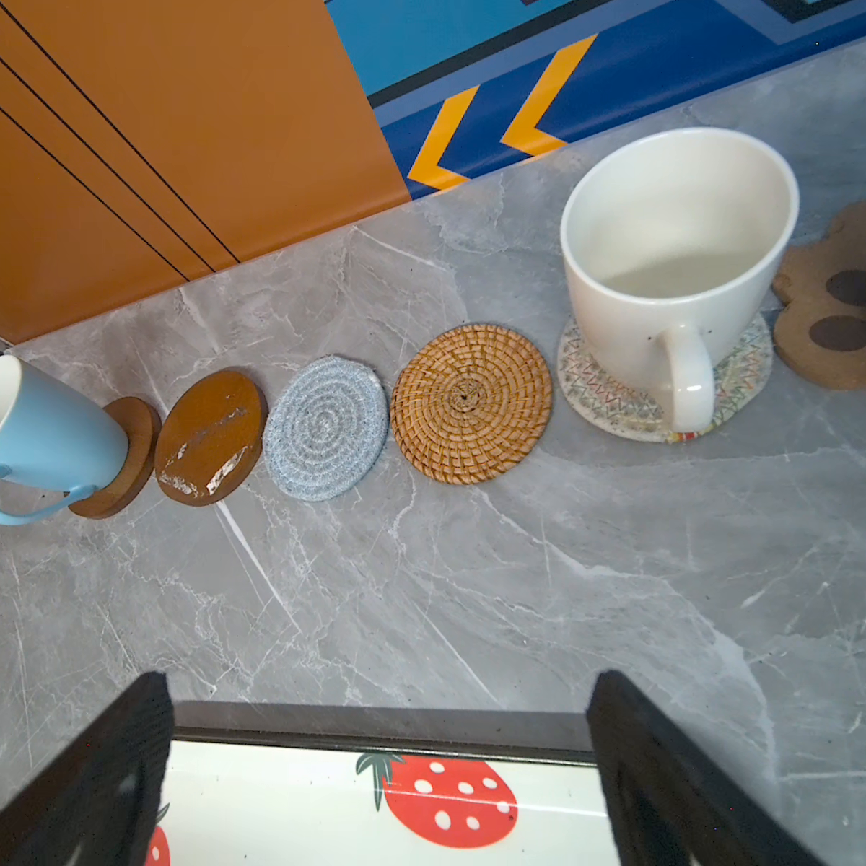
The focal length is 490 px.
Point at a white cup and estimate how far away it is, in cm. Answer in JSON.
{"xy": [680, 214], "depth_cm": 22.8}
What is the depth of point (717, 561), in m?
0.233
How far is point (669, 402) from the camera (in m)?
0.189
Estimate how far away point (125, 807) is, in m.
0.079
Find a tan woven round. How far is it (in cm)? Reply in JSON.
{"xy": [473, 392], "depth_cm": 31.9}
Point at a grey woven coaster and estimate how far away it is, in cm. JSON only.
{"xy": [328, 419], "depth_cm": 35.8}
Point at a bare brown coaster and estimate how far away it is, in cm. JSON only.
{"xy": [829, 347], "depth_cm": 24.2}
